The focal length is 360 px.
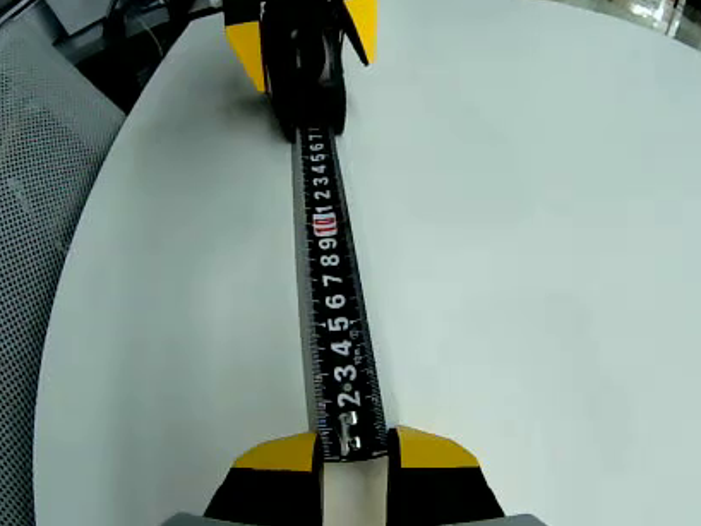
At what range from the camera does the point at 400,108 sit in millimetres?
229

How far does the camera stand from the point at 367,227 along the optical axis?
0.589ft

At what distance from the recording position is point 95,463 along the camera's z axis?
0.12 metres

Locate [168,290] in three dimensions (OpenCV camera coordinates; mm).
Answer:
(-92, 14, 168)

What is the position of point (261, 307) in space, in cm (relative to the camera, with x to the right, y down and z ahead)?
(-4.0, 2.0, 16.0)

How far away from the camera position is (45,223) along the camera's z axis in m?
0.20

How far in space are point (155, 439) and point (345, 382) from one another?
0.09m

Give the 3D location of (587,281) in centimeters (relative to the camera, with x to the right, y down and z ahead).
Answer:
(11.8, 1.0, 15.4)

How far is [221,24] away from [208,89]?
217mm

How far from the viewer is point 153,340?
0.15m

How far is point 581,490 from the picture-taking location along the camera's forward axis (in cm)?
10.5

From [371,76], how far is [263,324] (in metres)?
0.21

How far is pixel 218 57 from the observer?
1.028ft

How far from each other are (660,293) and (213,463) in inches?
9.27

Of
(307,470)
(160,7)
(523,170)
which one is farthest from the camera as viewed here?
(160,7)

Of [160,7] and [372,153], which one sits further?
[160,7]

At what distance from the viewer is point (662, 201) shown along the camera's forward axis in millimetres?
177

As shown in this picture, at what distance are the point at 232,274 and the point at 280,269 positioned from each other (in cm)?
2.4

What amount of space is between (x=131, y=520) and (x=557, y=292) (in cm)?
22.3

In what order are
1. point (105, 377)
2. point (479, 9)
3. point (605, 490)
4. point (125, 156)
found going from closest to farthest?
1. point (605, 490)
2. point (105, 377)
3. point (125, 156)
4. point (479, 9)

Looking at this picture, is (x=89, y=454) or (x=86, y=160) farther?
(x=86, y=160)

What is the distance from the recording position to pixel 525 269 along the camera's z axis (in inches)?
6.31

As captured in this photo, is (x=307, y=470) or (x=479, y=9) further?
(x=479, y=9)
